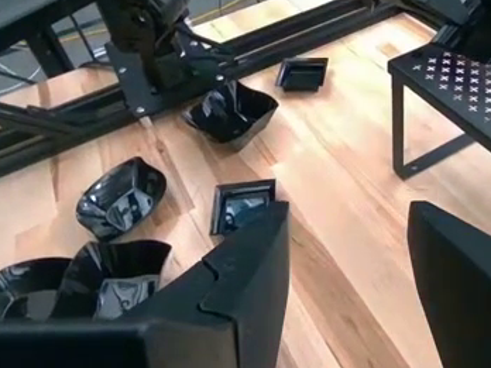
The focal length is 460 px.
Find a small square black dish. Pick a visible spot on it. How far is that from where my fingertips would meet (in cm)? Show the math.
Where the fingertips would meet: pixel (356, 217), depth ≈ 10.9 cm
Small square black dish: pixel (301, 75), depth ≈ 60.5 cm
Ahead = object depth − fingertip depth = 60.5 − 10.9 = 49.6 cm
Right of the fingertips ≈ -2.5 cm
Down from the fingertips ≈ -10.3 cm
Distance = √(ahead² + right² + down²) = √(49.6² + (-2.5)² + (-10.3)²) = 50.7 cm
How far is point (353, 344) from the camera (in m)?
0.354
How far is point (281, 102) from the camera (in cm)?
58.4
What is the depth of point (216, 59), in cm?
62.2
